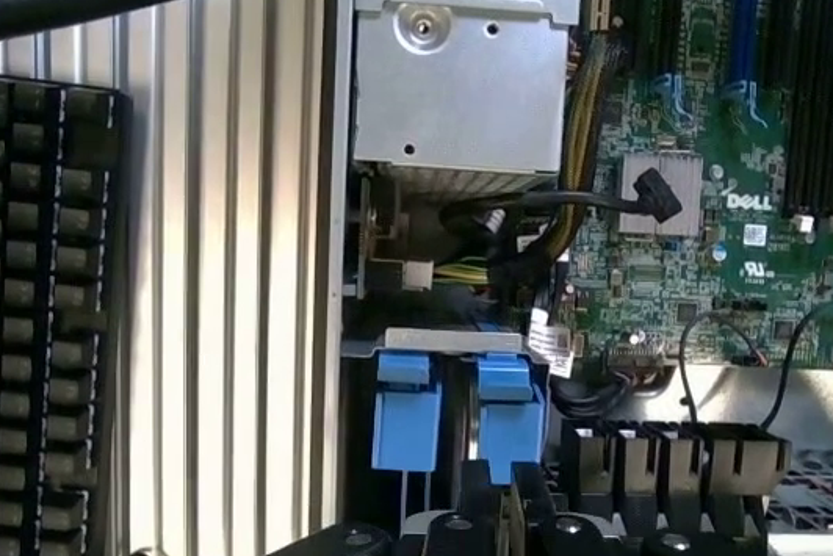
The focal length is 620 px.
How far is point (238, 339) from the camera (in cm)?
35.4
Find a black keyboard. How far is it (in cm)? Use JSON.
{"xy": [36, 143], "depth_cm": 30.1}
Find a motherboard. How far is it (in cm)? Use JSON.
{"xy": [788, 85], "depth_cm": 33.7}
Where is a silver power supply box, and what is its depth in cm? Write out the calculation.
Pixel: (467, 10)
Edges: (355, 61), (565, 63)
Apparent size = sqrt((565 - 355)**2 + (63 - 61)**2) = 210 px
Real size ~ 6.2 cm
Depth = focal length * real size / apparent size = 620 * 6.2 / 210 = 18.3 cm
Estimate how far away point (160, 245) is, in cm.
34.7
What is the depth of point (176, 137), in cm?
34.0
